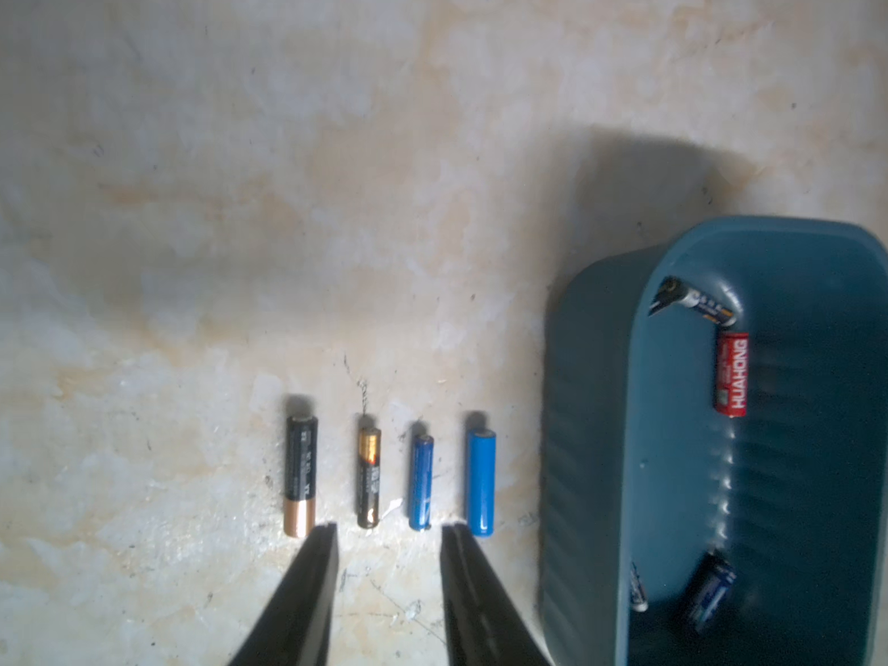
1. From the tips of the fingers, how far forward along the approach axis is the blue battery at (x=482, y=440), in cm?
~8.0cm
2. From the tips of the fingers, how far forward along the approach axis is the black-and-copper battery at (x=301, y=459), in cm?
~5.9cm
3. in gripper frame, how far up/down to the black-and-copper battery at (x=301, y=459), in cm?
3.3cm down
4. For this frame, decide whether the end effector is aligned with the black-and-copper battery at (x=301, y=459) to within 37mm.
No
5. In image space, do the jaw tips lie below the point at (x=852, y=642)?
No
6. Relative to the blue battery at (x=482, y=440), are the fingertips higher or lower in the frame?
Lower
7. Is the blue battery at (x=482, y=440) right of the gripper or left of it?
Right
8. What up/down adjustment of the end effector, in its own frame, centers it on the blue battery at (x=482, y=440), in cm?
4.3cm down
